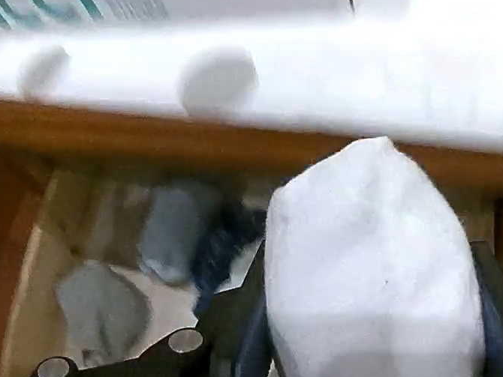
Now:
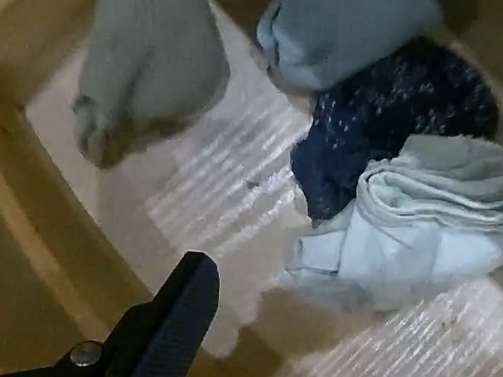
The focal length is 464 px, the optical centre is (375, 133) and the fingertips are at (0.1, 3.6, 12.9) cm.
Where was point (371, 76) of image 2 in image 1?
[202, 251]
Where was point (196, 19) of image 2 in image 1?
[110, 281]
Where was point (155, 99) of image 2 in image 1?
[118, 331]
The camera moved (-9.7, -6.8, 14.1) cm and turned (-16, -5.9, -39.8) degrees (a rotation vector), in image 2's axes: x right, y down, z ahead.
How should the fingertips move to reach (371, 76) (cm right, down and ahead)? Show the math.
In image 1: (202, 251)
Lens distortion: too large to triangulate
Estimated depth ≈ 20.7 cm
Right of the camera = (x − centre x) × depth / focal length = (371 − 375) × 20.7 / 464 = -0.2 cm
Down from the camera = (y − centre y) × depth / focal length = (76 − 133) × 20.7 / 464 = -2.5 cm
Offset = (right, down, depth) − fingertips = (-0.2, -2.5, 20.7) − (0.1, 3.6, 12.9) = (-0.3, -6.1, 7.8) cm
Between the fingers? no
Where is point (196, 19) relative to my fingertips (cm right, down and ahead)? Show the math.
In image 1: (110, 281)
Lens distortion: too large to triangulate
Estimated depth ≈ 20.5 cm
Right of the camera ≈ -8.5 cm
Down from the camera ≈ -5.5 cm
Offset = (right, down, depth) − fingertips = (-8.5, -5.5, 20.5) − (0.1, 3.6, 12.9) = (-8.6, -9.1, 7.6) cm
Between the fingers? no
